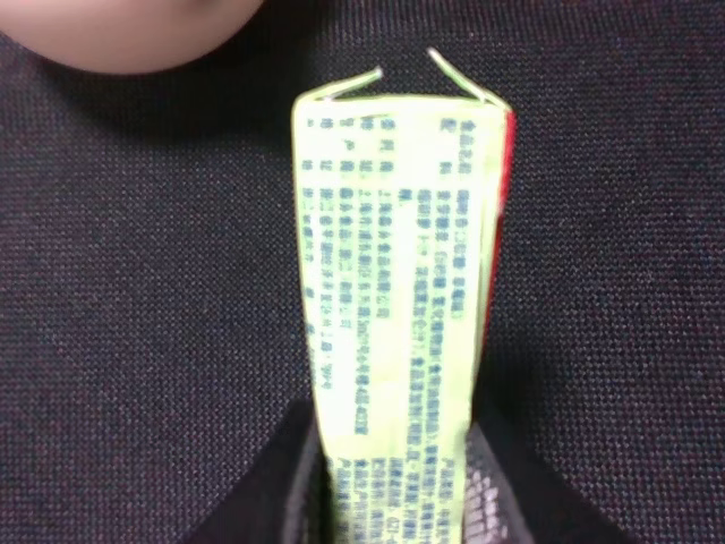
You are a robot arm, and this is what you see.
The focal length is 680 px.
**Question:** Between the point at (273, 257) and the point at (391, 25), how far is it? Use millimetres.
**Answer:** about 71 mm

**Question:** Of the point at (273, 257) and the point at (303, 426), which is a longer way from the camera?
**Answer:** the point at (273, 257)

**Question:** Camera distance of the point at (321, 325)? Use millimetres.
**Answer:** about 91 mm

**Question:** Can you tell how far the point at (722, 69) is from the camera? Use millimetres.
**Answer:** about 177 mm

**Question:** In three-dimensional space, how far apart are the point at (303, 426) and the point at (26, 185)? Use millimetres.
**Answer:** about 133 mm

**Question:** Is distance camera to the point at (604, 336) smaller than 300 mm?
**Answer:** yep

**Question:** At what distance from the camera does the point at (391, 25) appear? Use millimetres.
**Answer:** about 187 mm

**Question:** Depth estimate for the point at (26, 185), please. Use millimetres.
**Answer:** about 189 mm

